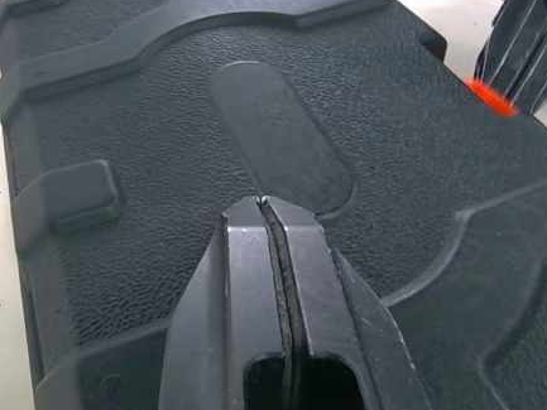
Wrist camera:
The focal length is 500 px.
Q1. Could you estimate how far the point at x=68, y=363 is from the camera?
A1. 3.7 in or so.

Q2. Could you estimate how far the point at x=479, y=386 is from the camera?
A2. 3.9 in or so.

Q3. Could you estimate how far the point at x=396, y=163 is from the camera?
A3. 5.1 in or so.

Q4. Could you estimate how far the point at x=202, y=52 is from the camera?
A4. 5.9 in or so.

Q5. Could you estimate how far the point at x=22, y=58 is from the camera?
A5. 5.9 in or so.

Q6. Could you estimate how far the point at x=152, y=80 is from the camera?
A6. 5.6 in or so.

